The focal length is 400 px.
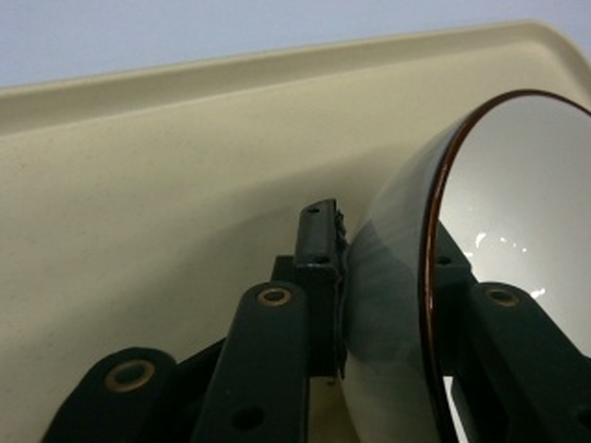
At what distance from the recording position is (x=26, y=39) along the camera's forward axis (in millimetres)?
143

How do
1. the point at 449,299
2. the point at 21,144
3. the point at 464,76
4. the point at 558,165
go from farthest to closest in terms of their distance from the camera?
the point at 464,76
the point at 558,165
the point at 21,144
the point at 449,299

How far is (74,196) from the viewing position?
12.4 centimetres

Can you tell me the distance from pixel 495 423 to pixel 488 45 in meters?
0.230

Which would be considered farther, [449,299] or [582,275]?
[582,275]

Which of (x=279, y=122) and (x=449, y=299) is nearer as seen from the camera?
(x=449, y=299)

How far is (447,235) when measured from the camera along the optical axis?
3.53 inches

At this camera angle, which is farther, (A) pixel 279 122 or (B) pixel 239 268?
(A) pixel 279 122

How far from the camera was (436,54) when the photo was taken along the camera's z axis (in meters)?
0.207

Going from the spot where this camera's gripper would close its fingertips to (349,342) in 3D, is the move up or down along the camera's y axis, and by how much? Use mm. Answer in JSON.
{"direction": "down", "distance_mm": 20}

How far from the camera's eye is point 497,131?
0.137 meters

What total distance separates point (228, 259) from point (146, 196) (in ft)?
0.106

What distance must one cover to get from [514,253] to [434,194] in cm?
10.8

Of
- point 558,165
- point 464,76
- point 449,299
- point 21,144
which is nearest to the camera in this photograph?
point 449,299

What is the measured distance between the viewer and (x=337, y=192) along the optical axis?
6.06 inches

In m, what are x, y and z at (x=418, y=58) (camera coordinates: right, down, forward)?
(0.063, -0.084, 0.201)

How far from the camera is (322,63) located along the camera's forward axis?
171 mm

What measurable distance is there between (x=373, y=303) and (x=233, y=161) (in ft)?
0.272

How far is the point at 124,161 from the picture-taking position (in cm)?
13.2

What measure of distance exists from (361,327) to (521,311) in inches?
1.26

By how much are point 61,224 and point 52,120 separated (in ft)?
0.111

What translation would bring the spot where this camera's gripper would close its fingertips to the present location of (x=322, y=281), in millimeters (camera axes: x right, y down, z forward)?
(-14, 6, -30)

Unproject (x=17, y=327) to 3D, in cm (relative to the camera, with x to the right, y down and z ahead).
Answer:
(-7.2, 2.7, 10.8)

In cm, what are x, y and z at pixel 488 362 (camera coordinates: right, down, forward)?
(3.0, 2.2, 6.0)

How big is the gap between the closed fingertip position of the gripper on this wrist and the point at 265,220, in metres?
0.042

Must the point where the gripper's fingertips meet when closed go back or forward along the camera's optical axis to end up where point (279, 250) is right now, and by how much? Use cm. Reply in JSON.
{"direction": "forward", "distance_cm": 2.6}

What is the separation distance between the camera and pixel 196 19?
0.559ft
